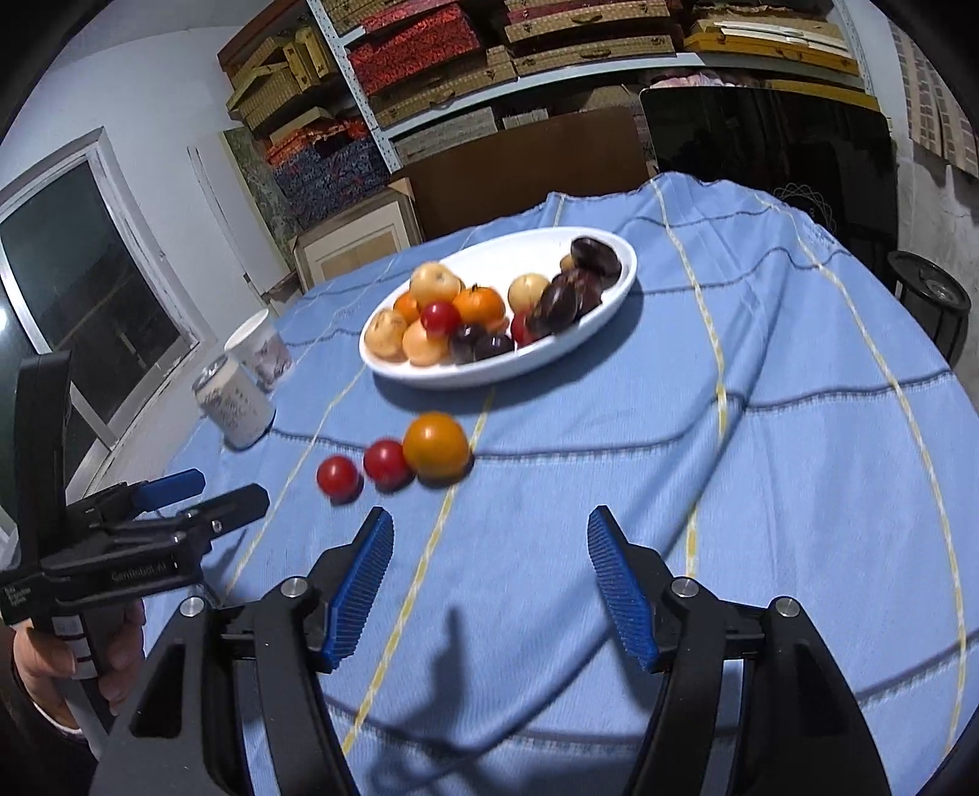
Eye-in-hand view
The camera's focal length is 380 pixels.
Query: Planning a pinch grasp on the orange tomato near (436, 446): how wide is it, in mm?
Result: Approximately 38 mm.
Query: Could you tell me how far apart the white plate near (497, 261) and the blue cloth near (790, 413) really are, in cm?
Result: Approximately 33.6 cm.
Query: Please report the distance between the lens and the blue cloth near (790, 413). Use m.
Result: Approximately 0.162 m.
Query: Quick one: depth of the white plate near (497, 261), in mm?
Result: Approximately 401 mm.
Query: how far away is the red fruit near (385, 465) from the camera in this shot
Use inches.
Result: Approximately 8.5 in.
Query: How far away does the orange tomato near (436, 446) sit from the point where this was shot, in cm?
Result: Approximately 20.5 cm.
